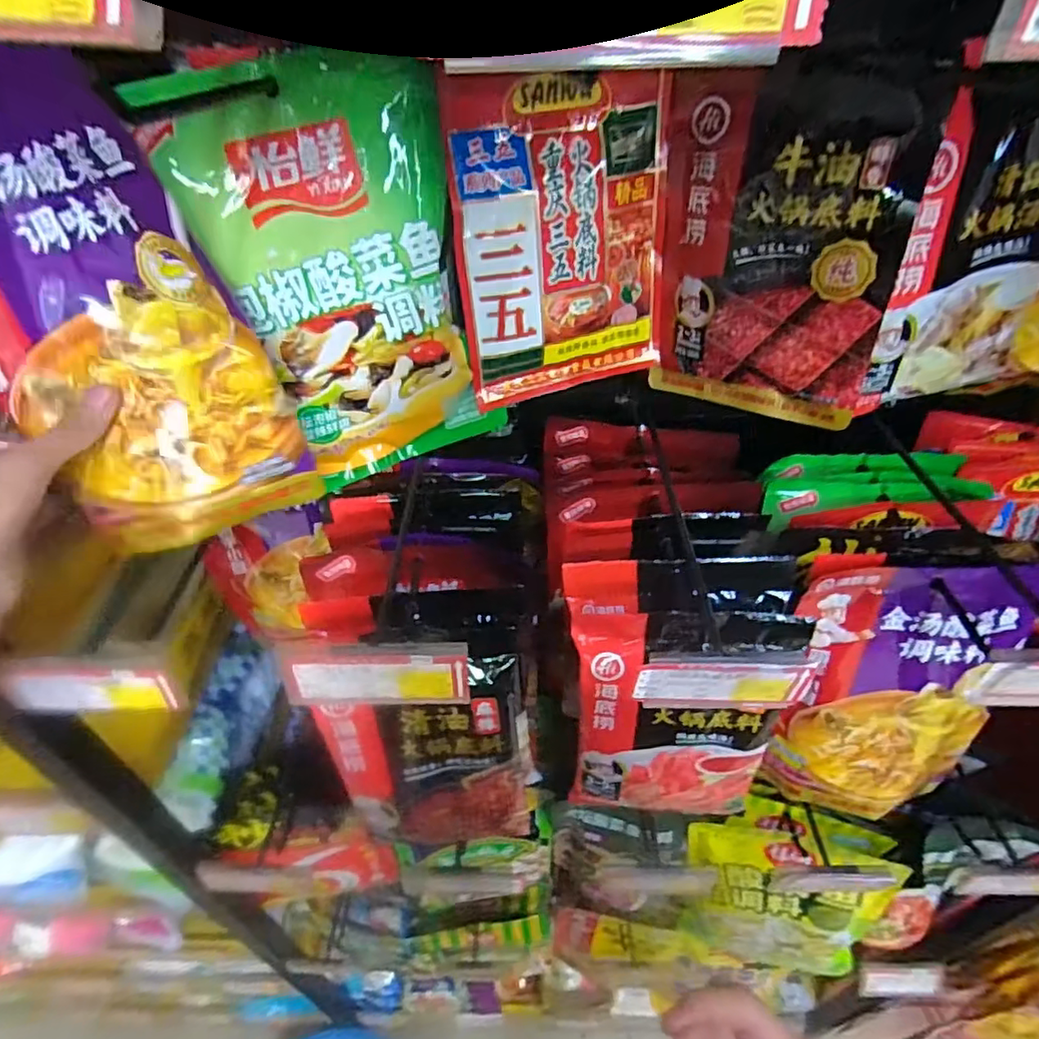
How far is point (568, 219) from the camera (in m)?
0.397
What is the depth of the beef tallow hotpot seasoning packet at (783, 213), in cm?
39.3
